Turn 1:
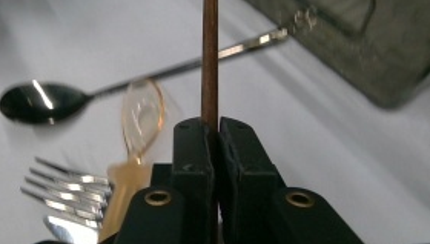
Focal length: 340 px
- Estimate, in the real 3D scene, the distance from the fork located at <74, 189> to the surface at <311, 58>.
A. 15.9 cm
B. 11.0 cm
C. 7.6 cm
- A
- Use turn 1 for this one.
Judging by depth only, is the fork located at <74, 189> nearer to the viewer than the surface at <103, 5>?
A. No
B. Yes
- B
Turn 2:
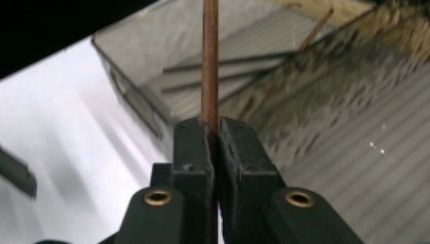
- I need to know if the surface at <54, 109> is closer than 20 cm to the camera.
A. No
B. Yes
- A
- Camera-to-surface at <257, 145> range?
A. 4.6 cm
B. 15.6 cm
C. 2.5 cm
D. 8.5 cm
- D
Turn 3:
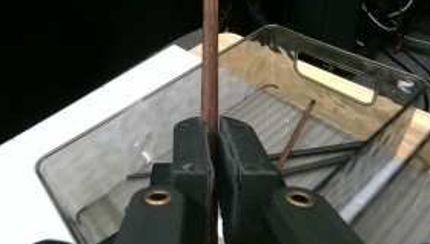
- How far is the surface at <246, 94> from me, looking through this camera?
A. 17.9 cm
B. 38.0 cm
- B
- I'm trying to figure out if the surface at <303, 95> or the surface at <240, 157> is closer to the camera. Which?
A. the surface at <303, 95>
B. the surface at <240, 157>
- B
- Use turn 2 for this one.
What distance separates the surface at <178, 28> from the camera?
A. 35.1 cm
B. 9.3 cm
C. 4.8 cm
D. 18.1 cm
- A
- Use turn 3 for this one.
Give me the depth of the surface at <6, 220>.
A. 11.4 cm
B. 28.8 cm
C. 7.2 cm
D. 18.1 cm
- B
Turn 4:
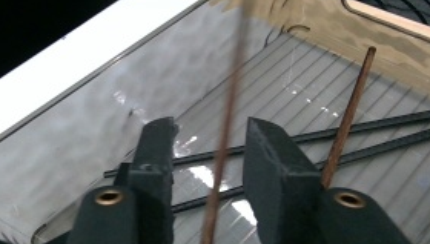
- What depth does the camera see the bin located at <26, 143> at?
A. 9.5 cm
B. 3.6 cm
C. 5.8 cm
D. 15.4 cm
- D
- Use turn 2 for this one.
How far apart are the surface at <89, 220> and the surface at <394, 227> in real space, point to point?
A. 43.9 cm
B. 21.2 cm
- B
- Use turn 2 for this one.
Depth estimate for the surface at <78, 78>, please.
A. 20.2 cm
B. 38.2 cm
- B
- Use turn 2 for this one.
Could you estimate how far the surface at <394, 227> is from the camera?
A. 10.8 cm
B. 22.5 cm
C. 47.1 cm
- B
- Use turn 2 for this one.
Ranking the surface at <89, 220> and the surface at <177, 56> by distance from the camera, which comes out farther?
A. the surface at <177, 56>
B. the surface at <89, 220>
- A
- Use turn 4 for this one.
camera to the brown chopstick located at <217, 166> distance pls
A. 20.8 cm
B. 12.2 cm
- A
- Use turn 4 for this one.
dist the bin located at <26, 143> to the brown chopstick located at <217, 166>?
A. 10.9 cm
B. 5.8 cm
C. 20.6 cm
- A
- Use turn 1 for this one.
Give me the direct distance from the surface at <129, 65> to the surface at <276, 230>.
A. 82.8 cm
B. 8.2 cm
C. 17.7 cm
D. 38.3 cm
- C
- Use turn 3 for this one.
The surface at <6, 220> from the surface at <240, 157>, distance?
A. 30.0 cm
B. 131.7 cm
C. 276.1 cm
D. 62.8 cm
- A
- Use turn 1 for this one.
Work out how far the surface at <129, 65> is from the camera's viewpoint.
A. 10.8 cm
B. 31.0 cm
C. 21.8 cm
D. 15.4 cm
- C
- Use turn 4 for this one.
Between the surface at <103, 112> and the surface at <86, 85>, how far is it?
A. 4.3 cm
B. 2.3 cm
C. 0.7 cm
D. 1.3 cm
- B
